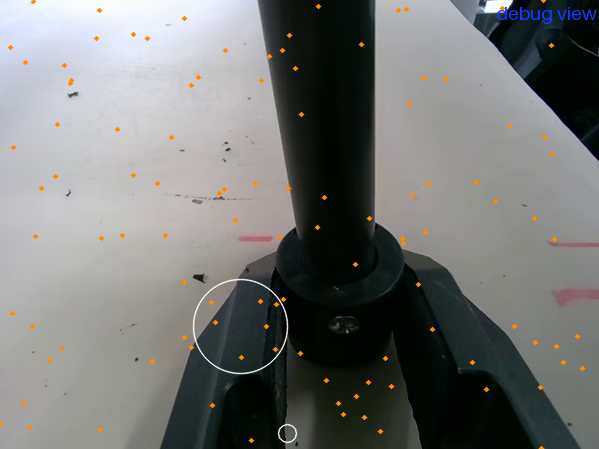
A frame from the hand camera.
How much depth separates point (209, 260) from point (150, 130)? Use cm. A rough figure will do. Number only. 7
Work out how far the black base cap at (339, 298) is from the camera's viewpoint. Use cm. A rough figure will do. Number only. 7
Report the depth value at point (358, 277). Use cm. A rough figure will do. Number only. 8
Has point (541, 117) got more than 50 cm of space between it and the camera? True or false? false
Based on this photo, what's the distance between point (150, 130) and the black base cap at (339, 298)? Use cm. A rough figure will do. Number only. 16
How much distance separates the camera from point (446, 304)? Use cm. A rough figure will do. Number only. 7
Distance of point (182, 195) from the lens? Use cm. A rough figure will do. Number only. 15
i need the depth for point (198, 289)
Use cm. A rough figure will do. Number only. 11
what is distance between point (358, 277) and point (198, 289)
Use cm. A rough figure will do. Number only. 6
